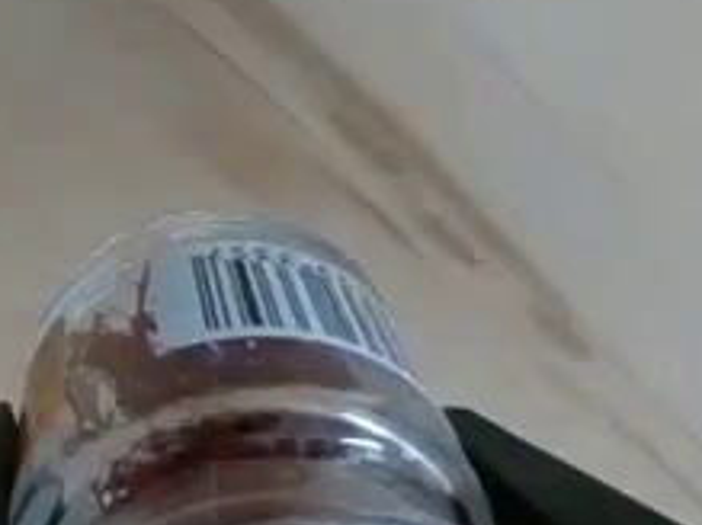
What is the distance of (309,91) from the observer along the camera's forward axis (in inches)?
6.57

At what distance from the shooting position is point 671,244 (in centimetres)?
19.1

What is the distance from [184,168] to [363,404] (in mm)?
93

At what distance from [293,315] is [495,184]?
0.10 metres

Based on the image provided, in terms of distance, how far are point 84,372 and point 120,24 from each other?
8.6cm

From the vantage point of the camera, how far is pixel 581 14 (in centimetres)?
17.4

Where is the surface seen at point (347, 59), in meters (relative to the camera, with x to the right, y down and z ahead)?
(-0.001, -0.032, 0.167)

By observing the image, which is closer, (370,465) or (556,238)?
(370,465)

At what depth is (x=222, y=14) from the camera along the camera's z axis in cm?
16.0

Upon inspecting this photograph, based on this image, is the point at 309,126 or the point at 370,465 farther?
the point at 309,126

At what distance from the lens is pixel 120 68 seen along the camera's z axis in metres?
0.16

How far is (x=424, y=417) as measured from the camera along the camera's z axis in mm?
87

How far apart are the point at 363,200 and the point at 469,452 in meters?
0.08

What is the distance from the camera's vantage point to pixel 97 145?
16.1 centimetres

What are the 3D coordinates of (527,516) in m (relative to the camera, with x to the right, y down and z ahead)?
(0.013, 0.020, 0.084)

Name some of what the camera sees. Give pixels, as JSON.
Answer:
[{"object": "clear glass jar", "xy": [261, 500]}]

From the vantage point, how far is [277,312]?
8.7 centimetres

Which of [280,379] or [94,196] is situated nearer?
[280,379]
